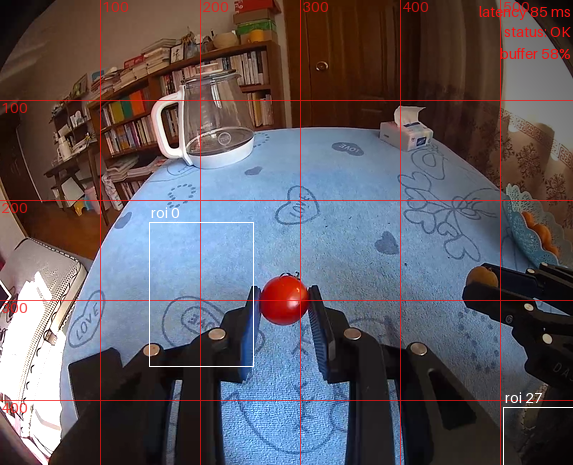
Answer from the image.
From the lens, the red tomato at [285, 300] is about 0.108 m away.
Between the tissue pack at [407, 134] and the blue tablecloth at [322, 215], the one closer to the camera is the blue tablecloth.
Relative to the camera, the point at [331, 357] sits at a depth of 0.070 m.
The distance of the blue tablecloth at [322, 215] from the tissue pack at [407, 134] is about 0.334 m.
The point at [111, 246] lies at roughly 0.244 m from the camera.
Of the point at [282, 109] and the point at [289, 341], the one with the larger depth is the point at [282, 109].
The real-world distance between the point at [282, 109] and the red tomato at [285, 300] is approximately 1.379 m.
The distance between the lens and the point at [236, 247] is 0.245 m.
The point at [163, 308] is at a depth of 0.186 m.
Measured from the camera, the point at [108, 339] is 0.149 m away.
